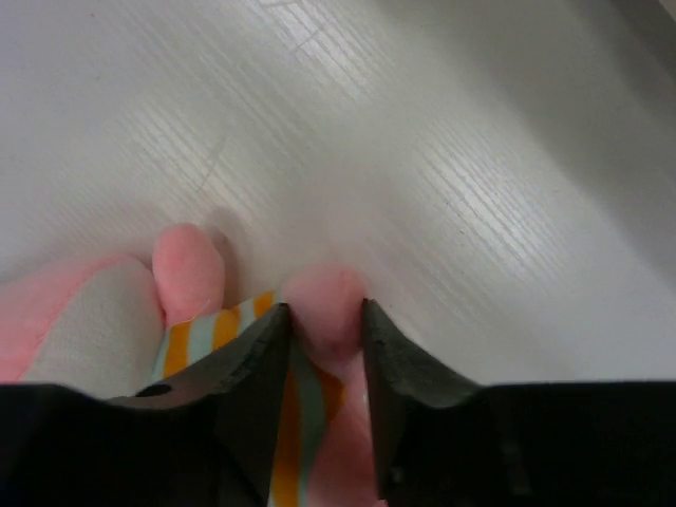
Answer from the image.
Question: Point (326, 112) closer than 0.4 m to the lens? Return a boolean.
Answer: True

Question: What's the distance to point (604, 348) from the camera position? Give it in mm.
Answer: 200 mm.

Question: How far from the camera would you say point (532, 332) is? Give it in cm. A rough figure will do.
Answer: 20 cm.

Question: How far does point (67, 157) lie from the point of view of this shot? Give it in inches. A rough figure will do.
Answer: 8 in.

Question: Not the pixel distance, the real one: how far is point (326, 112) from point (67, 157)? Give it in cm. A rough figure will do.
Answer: 12 cm.

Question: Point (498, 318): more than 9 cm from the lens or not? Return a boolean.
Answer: True

